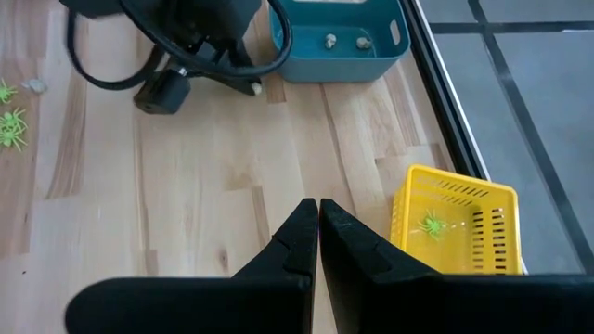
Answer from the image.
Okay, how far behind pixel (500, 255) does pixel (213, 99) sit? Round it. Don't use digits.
six centimetres
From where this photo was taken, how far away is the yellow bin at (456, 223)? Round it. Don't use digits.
thirty-three centimetres
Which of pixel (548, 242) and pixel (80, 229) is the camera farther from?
pixel (548, 242)
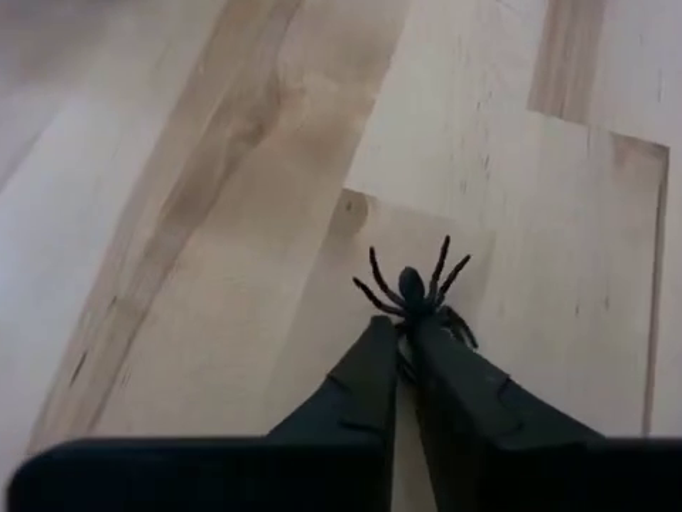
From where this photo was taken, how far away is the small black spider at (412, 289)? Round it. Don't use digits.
eleven centimetres
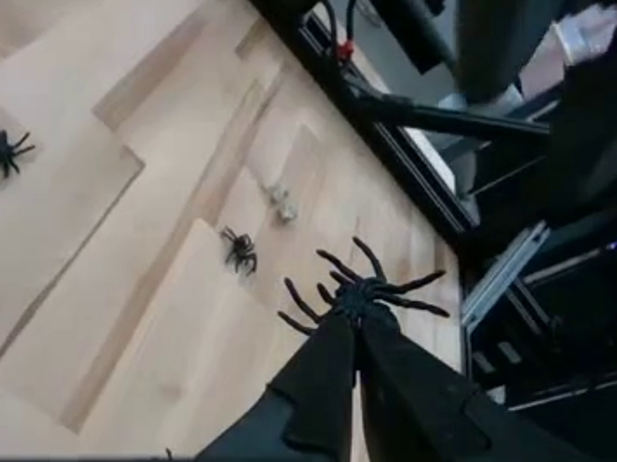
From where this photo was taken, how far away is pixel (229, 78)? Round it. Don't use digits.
forty-five centimetres
